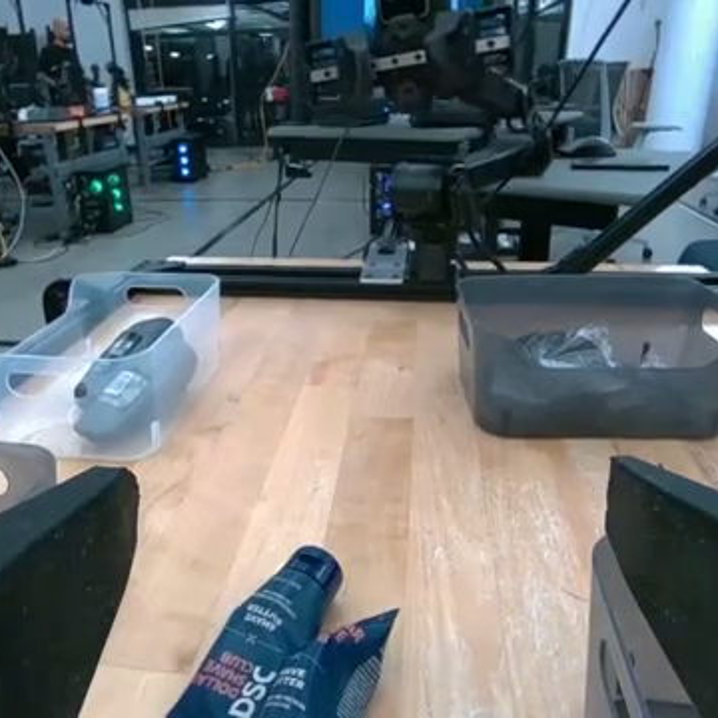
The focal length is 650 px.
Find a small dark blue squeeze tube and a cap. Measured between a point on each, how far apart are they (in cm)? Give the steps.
Small dark blue squeeze tube: at (276, 621), depth ≈ 28.3 cm
Cap: at (312, 561), depth ≈ 31.3 cm
Difference in the image plane ≈ 2.3 cm
Depth difference = 31.3 - 28.3 = 3.0 cm
Distance = √(difference in the image plane² + depth difference²) = √(2.3² + 3.0²) = 3.8 cm
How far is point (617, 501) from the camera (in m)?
0.103
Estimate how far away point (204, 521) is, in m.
0.391
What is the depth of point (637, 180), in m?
1.044
